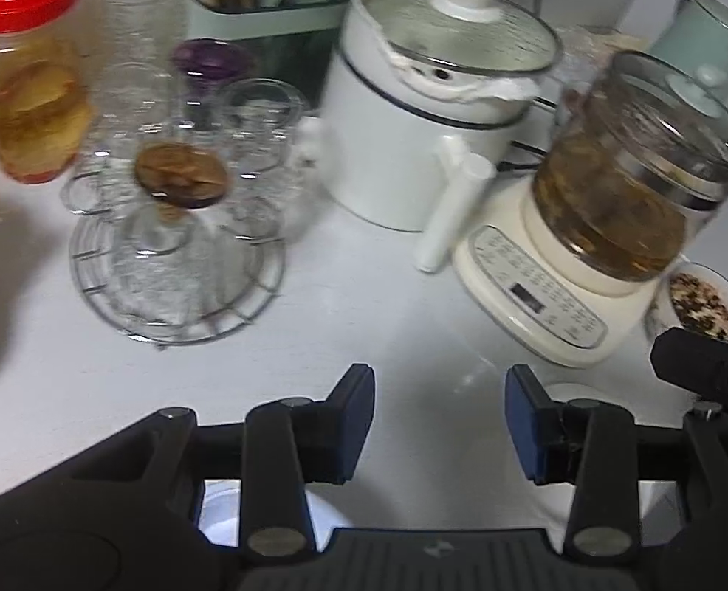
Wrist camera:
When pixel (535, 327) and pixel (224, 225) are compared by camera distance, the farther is pixel (535, 327).
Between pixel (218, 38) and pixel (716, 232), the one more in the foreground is pixel (218, 38).
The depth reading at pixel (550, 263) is 460 mm.
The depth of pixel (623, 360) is 467 mm.
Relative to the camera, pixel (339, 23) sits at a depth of 455 mm.
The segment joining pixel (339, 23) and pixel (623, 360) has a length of 402 mm.
